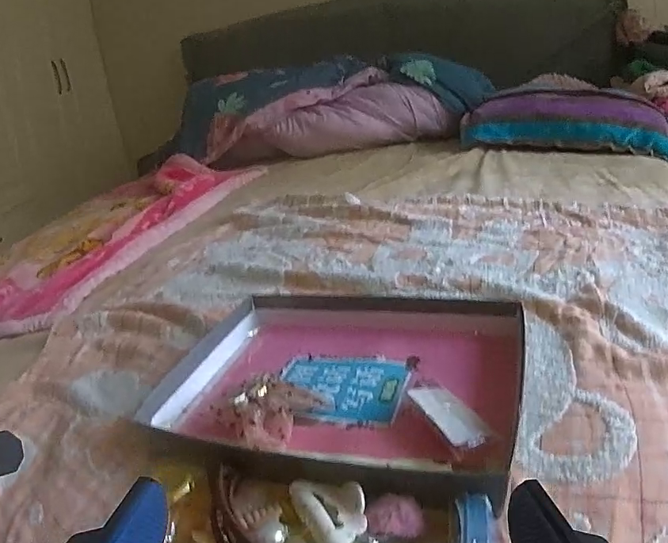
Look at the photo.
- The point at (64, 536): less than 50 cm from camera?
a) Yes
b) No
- a
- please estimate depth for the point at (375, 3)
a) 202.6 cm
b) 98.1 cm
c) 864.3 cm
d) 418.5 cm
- a
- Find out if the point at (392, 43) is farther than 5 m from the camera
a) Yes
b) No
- b
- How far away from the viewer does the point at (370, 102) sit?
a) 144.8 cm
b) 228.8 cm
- a
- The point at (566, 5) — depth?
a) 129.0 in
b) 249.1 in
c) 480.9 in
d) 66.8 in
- d
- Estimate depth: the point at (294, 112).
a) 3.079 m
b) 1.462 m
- b
